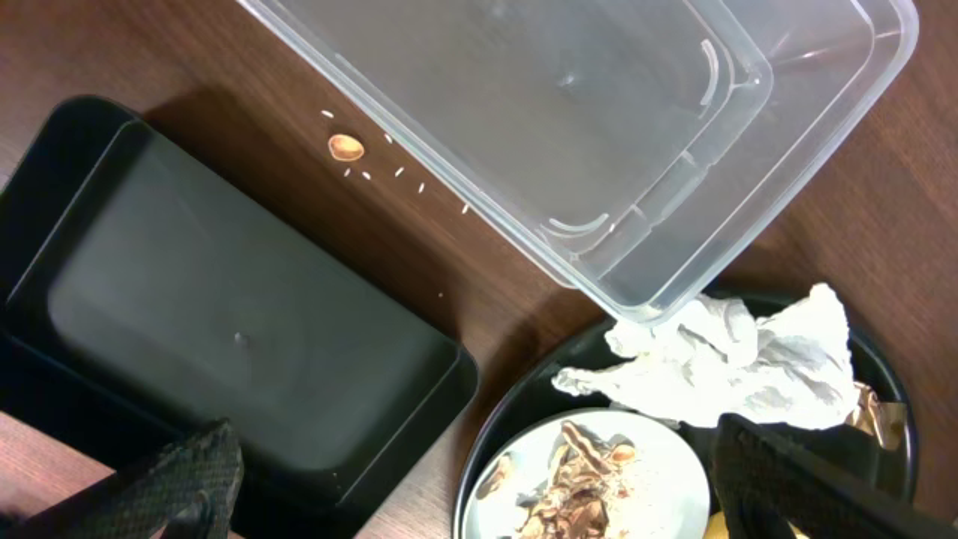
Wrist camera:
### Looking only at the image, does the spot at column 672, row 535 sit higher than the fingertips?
no

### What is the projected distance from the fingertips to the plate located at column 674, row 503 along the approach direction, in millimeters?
181

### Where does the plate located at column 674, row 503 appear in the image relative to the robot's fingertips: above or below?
below

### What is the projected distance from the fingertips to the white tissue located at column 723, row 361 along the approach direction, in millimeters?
189

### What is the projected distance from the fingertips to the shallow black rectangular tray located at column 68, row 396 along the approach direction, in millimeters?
165

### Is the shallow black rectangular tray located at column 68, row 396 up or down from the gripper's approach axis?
down

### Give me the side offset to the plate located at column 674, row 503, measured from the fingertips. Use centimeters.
right: 14.7

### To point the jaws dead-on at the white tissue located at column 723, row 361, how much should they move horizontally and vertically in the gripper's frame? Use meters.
right: 0.160 / down: 0.121

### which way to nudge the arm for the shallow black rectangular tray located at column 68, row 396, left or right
left

